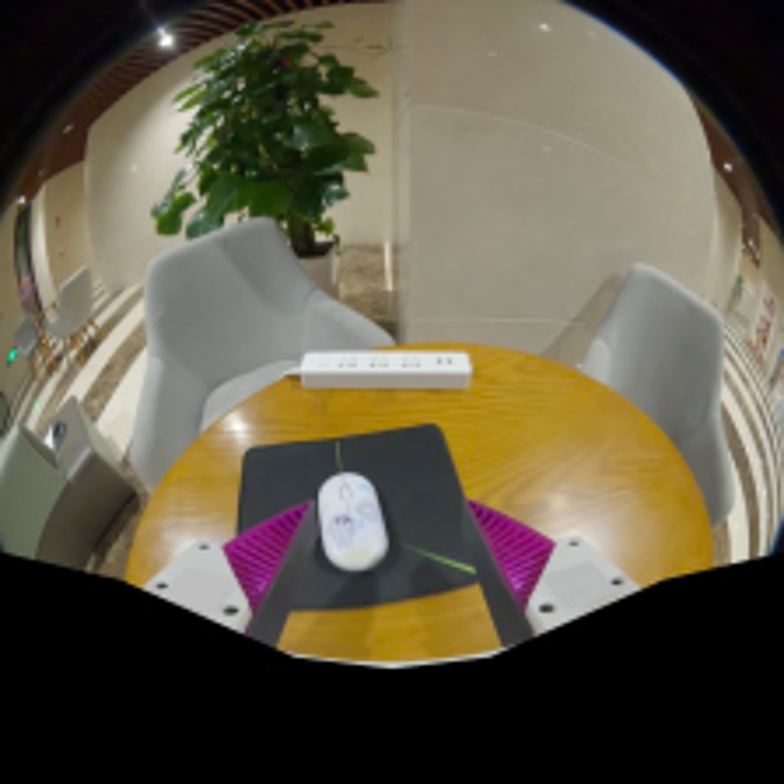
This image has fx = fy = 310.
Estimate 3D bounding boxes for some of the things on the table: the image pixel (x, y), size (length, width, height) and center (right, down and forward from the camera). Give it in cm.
white power strip: [379, 369], [23.6, 4.6, 3.0], [-1.1, -2.7, 42.5] cm

